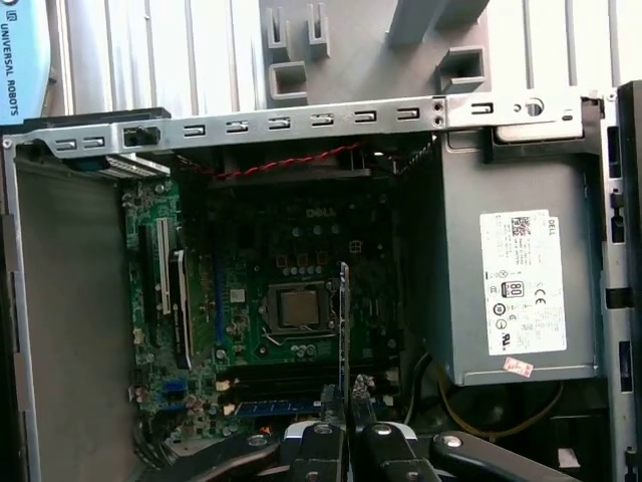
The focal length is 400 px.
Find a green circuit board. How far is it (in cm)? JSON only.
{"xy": [262, 253], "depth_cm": 36.1}
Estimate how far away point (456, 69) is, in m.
0.348
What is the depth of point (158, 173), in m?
0.349
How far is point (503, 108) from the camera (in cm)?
20.1
